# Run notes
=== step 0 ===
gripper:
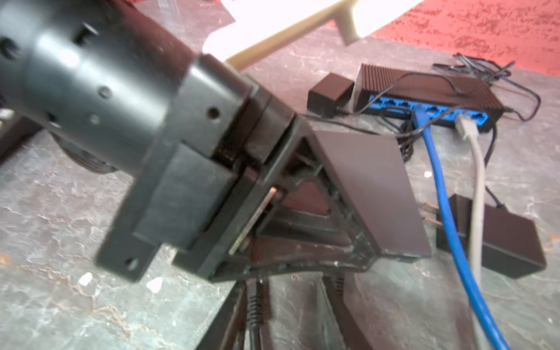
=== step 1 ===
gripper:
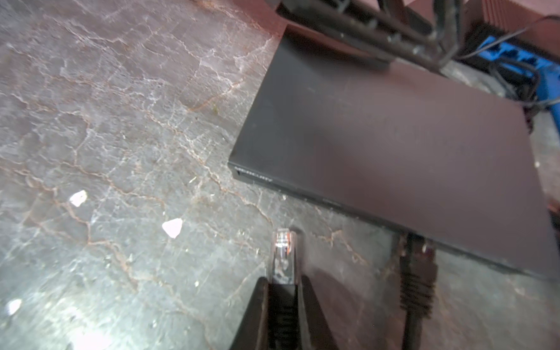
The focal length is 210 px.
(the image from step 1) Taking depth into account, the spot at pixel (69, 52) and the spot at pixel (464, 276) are 272 millimetres apart.
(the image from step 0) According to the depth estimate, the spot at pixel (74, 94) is 67 millimetres from the camera.
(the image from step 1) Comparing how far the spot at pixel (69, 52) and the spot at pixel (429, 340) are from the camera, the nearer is the spot at pixel (429, 340).
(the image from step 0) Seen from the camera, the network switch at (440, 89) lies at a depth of 234 millimetres.
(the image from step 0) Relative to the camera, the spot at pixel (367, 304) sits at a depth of 142 millimetres.
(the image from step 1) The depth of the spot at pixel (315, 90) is 119 millimetres.
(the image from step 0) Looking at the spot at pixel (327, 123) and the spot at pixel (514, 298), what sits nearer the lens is the spot at pixel (514, 298).
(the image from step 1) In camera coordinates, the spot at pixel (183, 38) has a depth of 155 millimetres.
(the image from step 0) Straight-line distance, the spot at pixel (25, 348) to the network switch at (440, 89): 389 millimetres.
